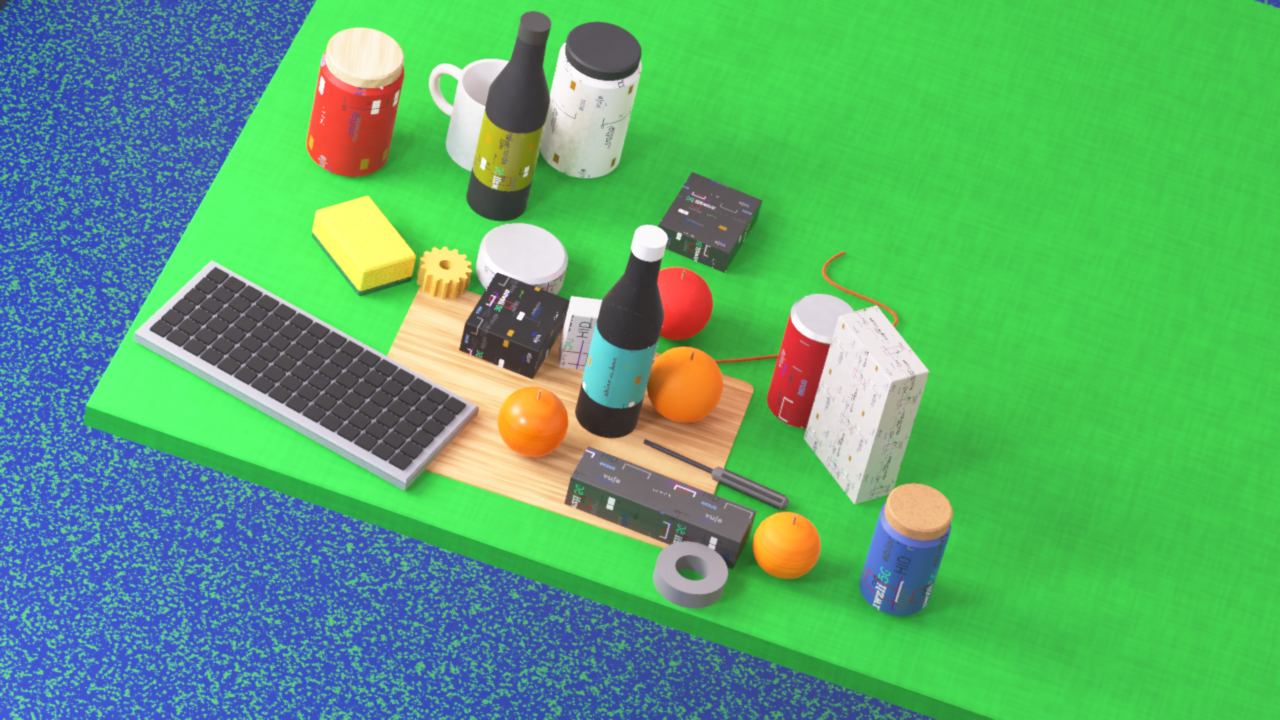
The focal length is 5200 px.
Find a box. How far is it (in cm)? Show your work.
Location: (658, 505)
Endpoints: (573, 473), (746, 541)
Apparent size = √((746 - 573)² + (541 - 473)²) = 186 px
Real size ≈ 17.1 cm
Depth = focal length · real size / apparent size = 5200 · 17.1 / 186 = 478.1 cm
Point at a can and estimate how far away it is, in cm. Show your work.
Location: (523, 256)
Endpoints: (479, 254), (567, 261)
Apparent size = √((567 - 479)² + (261 - 254)²) = 88 px
Real size ≈ 8.5 cm
Depth = focal length · real size / apparent size = 5200 · 8.5 / 88 = 502.3 cm
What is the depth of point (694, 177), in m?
5.114
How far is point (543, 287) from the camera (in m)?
4.963
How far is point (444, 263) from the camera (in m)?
4.970
